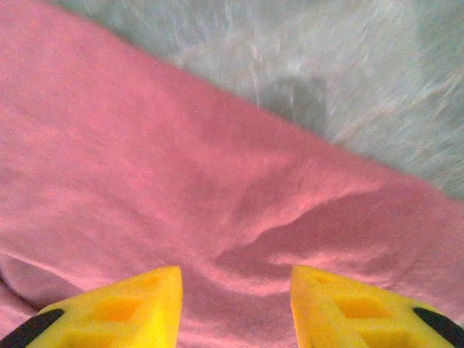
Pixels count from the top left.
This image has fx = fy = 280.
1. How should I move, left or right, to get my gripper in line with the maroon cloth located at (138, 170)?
Should be left.
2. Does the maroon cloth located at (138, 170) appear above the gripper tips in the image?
Yes.
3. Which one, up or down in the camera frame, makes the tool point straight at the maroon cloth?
Up.
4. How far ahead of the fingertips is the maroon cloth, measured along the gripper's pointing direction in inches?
Roughly 1.6 in ahead of the tips.
